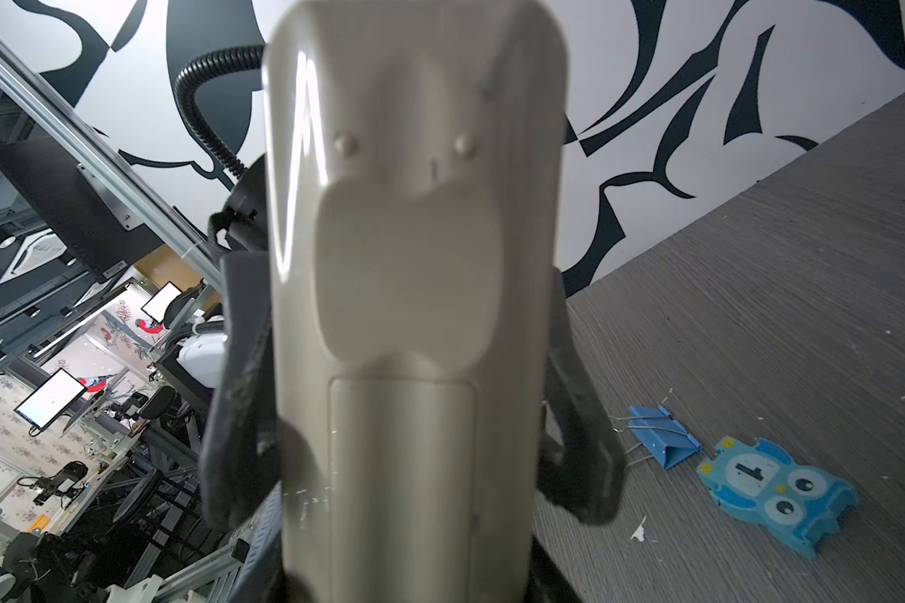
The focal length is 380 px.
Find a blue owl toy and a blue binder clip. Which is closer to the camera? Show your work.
Blue owl toy: pixel (773, 492), depth ~ 25.0 cm
Blue binder clip: pixel (663, 440), depth ~ 32.0 cm
Compare the depths: 25.0 < 32.0
Closer: blue owl toy
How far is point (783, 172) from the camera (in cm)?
44.3
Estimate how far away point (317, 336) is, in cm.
5.9
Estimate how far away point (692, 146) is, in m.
0.511
